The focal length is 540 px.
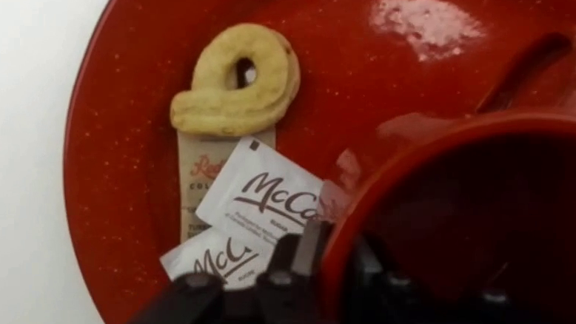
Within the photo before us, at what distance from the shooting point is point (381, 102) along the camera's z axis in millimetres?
232

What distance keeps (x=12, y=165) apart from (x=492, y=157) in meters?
0.205

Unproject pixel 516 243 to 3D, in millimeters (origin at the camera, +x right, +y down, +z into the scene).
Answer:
(82, 30, 208)

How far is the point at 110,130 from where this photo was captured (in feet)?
0.739

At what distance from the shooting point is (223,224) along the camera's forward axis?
231 mm

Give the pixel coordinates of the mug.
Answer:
(547,212)

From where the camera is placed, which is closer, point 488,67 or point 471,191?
point 471,191

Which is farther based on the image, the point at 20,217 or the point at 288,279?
the point at 20,217

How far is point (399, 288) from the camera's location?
0.128 meters

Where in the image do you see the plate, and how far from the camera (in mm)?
(118, 153), 228 mm

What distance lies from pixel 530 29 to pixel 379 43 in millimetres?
56

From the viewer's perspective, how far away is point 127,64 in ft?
0.724

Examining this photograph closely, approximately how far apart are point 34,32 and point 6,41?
0.047 ft

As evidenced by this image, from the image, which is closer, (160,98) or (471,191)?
(471,191)

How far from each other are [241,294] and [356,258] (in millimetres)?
37

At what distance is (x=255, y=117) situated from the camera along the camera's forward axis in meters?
0.220

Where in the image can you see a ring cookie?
(235,80)

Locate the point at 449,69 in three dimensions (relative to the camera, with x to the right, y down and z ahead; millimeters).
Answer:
(63, -37, 229)

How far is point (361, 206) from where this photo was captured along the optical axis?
139mm

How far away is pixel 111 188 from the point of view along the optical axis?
229 mm
